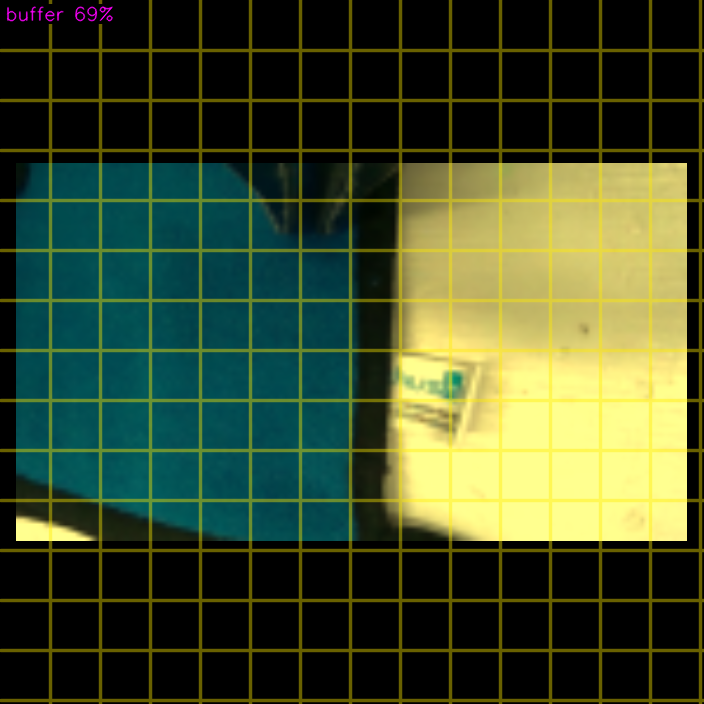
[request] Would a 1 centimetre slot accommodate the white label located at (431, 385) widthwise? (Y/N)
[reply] N.
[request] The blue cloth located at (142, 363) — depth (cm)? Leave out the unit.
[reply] 17.4
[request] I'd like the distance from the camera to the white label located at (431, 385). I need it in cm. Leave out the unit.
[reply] 13.6
